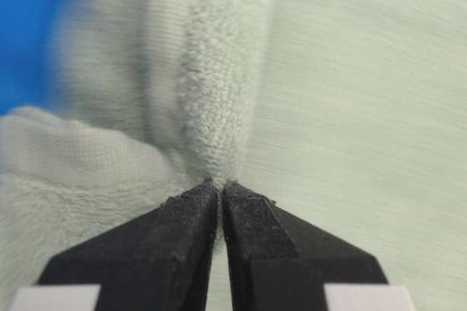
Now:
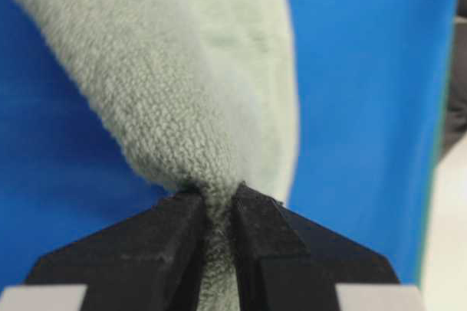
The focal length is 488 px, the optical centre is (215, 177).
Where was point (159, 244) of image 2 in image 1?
on the gripper
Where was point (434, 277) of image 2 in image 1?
out of view
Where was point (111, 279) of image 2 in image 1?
on the gripper
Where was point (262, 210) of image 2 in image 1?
on the gripper
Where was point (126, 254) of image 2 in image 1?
on the gripper
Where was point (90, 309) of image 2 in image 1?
on the gripper
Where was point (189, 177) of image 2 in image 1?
moved
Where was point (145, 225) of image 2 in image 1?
on the gripper
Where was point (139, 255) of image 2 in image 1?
on the gripper
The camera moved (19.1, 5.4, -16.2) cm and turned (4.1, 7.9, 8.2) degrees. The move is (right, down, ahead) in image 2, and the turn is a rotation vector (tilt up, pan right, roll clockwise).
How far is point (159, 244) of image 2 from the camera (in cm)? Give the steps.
Match in image 1: it moves with the camera, so can't triangulate
Depth ≈ 10.4 cm
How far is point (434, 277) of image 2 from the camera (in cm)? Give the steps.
Match in image 1: out of view, so can't triangulate
Depth ≈ 48.2 cm
